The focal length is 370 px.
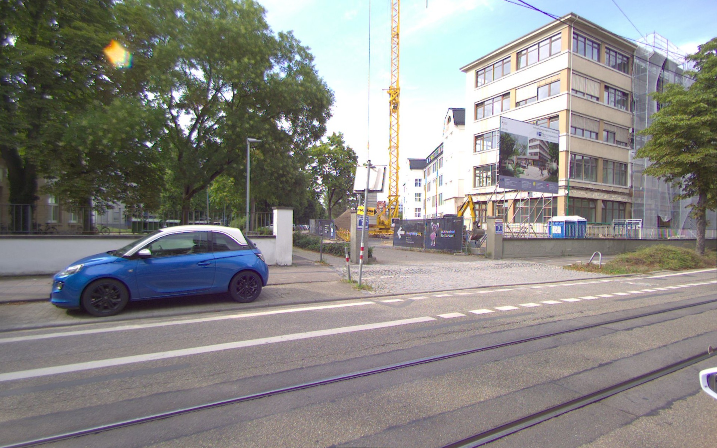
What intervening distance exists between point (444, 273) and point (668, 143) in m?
15.7

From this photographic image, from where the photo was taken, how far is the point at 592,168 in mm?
38573

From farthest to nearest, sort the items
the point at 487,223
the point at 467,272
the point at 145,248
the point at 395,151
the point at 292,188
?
the point at 395,151, the point at 292,188, the point at 487,223, the point at 467,272, the point at 145,248

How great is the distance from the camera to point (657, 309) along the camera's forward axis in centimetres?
693

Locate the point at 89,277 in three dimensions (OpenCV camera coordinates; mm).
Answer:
(-4474, 801, 6048)

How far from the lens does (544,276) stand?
12354mm

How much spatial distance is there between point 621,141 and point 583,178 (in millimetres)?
9597

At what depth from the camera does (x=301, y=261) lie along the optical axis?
1300 cm

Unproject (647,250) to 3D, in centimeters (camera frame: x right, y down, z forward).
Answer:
(1349, 109, 1733)

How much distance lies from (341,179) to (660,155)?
92.5ft

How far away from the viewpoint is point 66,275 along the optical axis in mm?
5937

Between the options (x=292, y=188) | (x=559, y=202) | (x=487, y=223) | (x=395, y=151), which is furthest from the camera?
(x=395, y=151)

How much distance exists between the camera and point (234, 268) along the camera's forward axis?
7232 mm

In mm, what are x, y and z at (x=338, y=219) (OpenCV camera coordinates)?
(-3388, -991, 54914)

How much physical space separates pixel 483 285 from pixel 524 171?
38.4ft

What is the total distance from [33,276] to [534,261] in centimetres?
1698

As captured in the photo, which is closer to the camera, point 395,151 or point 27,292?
point 27,292

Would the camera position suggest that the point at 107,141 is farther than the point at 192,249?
Yes

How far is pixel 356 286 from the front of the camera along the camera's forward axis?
29.7 ft

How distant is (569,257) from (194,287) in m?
17.7

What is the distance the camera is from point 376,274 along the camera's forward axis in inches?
433

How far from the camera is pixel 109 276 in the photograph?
6221mm
